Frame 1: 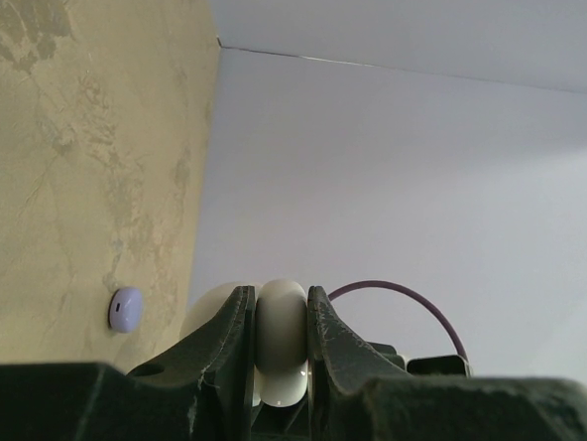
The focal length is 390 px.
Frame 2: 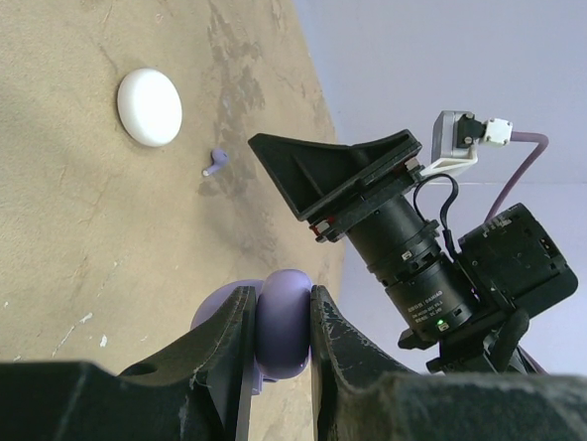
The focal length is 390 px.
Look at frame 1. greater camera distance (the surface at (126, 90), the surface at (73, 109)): The surface at (126, 90)
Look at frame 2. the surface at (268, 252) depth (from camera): 48.1 cm
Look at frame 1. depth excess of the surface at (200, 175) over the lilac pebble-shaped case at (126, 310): 33.6 cm
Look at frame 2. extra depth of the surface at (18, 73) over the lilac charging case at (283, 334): 5.9 cm
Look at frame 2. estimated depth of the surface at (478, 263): 27.4 cm
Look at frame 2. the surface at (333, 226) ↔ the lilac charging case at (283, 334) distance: 16.0 cm
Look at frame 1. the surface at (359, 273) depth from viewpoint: 79.4 cm
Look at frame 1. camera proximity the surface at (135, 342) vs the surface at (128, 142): The surface at (128, 142)
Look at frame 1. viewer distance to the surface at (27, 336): 27.2 cm
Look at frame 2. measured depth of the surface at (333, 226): 28.3 cm
